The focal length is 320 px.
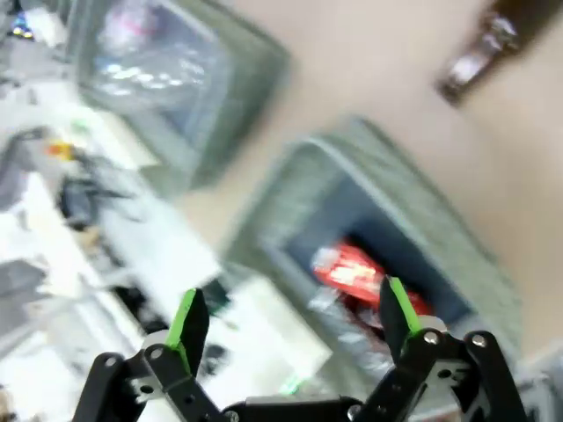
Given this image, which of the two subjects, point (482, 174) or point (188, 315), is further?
point (482, 174)

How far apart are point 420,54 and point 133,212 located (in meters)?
0.77

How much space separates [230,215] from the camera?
1.457ft

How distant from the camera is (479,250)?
0.28 meters

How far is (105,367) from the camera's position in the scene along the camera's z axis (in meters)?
0.08

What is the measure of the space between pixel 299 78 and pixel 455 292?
291mm

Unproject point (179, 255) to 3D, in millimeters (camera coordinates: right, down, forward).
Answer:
(-250, 92, 756)

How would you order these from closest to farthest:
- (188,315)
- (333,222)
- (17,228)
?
(188,315) < (333,222) < (17,228)

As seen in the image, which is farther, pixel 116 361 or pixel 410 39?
pixel 410 39

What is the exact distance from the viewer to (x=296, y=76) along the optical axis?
0.33 metres

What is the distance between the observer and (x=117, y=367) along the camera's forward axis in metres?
0.08

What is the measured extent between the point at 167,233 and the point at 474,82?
2.298 feet

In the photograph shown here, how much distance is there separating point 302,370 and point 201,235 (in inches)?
9.97

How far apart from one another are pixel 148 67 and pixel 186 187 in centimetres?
22.4

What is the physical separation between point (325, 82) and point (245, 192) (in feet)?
0.58

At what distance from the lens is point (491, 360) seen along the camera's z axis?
3.03 inches

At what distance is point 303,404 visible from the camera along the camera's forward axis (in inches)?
2.95

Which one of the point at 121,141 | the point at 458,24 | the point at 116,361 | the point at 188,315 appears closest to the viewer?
the point at 116,361

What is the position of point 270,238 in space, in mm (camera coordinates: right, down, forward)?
(-14, 26, 403)

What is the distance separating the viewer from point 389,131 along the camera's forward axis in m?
0.30

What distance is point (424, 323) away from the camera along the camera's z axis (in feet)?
0.34

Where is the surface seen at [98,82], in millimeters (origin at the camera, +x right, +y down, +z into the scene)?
(-296, -220, 428)

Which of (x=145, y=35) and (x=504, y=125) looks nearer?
(x=504, y=125)
